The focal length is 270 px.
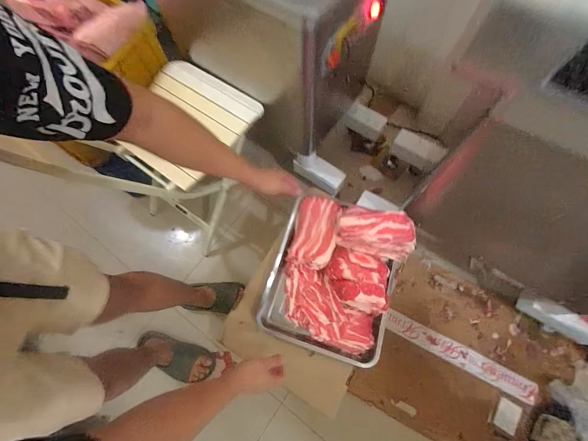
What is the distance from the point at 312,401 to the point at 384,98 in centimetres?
142.6

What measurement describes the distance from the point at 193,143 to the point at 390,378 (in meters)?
1.006

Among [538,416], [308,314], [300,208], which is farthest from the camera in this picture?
[538,416]

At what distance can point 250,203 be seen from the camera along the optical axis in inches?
48.46

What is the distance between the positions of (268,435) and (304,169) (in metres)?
1.038

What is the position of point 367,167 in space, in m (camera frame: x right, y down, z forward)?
(0.355, -0.254, 1.291)

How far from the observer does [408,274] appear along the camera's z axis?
44.04 inches

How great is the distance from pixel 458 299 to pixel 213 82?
4.087ft

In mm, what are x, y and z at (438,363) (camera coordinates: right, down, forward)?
(540, 537, 1002)

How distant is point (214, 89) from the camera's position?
91.9cm

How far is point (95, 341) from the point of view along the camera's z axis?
1.023 m

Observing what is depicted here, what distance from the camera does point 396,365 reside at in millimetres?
989

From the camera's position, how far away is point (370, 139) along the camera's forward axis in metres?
1.248

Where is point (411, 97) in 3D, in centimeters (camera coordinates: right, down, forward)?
(60.7, -63.6, 138.4)

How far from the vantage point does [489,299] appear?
41.72 inches

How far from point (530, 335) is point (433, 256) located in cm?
43.0

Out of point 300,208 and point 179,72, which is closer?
point 300,208

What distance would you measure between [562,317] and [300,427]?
0.983m

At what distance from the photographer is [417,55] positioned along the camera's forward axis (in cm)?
120.0

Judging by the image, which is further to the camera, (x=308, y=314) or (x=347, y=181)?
(x=347, y=181)

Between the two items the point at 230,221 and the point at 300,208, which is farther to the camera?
the point at 230,221

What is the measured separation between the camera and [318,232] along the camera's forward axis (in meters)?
0.763

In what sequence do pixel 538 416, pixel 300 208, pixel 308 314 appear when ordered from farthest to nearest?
pixel 538 416 → pixel 300 208 → pixel 308 314
